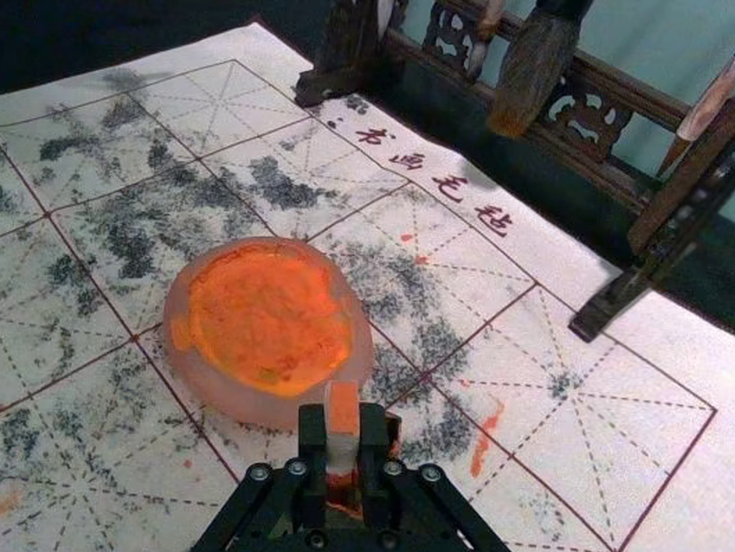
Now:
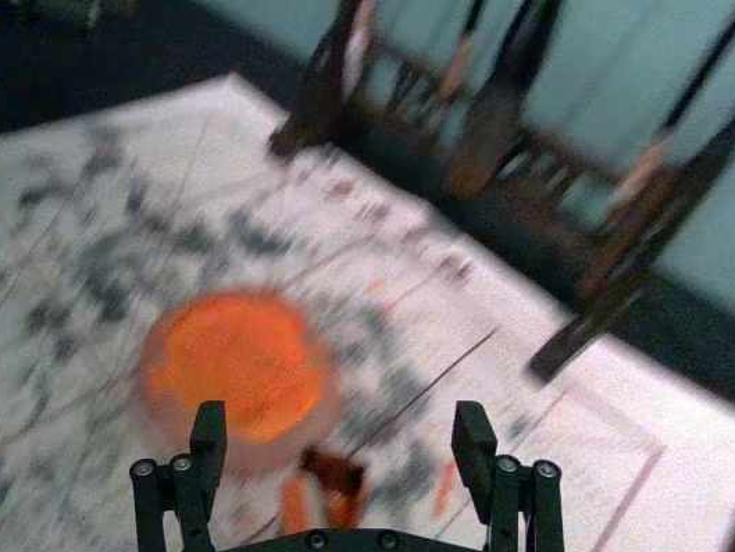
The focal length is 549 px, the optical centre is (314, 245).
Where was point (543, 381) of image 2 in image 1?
[589, 337]
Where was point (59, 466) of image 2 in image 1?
[84, 420]
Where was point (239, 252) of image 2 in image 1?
[265, 204]
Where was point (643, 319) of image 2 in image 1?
[701, 273]
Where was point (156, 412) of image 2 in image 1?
[180, 367]
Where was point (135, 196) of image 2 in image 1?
[157, 148]
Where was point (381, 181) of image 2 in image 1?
[414, 128]
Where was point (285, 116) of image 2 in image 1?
[312, 62]
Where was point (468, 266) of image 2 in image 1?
[509, 215]
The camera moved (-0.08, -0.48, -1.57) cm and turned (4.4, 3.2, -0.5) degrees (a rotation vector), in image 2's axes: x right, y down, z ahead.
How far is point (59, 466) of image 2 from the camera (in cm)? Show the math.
Same point in image 1: (84, 420)
Lens distortion: small
Corrected for the turn = (84, 420) rotated by (-4.4, -3.2, 0.5) degrees = (38, 471)
Disparity in x = 38 - 59 = -21 px
Pixels from centre = 38 - 314 = -276 px
Depth = (focal length * move right - pixels from centre * move ahead) / disparity = (549 * (-0.08) - (-276) * (-1.57)) / (-21) = (-43.92 - 433.32) / (-21) = -477.24 / (-21) = 22.7 cm
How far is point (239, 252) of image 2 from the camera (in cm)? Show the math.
Same point in image 1: (265, 204)
Lens distortion: small
Corrected for the turn = (265, 204) rotated by (-4.4, -3.2, 0.5) degrees = (234, 246)
Disparity in y = 246 - 252 = -6 px, too small to triangulate
Depth by eye: about 34.9 cm
